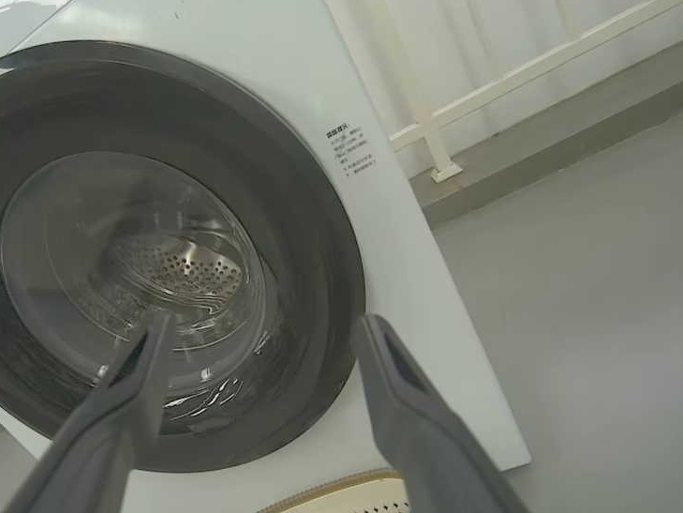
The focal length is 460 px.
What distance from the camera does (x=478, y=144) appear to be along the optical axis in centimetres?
138.8

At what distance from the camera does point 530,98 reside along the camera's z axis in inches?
53.22

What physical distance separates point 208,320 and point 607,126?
3.559ft

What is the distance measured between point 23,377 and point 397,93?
3.498ft

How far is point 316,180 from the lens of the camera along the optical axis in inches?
14.95

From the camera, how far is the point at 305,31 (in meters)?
0.37

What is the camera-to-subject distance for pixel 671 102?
1.18 meters

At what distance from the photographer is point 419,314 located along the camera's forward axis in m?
0.49

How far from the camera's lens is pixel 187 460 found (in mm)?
512

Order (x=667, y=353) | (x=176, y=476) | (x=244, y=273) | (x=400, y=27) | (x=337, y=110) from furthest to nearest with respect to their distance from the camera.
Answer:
(x=400, y=27) → (x=667, y=353) → (x=176, y=476) → (x=244, y=273) → (x=337, y=110)

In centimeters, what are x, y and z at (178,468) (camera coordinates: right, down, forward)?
(-18.9, 24.8, 51.9)

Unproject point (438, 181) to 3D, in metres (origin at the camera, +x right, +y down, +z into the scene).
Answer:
(0.244, -0.197, 1.300)

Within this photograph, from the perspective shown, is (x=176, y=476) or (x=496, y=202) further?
(x=496, y=202)

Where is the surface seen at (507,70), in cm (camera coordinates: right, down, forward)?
(41.1, -47.2, 127.3)

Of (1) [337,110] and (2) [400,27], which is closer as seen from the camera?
(1) [337,110]

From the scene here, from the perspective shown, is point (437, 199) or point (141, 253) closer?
point (141, 253)

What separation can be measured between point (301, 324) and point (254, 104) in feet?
0.68

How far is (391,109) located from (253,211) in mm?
927

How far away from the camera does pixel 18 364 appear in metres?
0.46

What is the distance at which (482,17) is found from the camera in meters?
1.18

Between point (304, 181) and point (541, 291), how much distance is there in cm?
65.0

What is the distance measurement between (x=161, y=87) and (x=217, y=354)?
0.31m

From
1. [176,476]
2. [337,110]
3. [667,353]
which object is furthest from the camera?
[667,353]
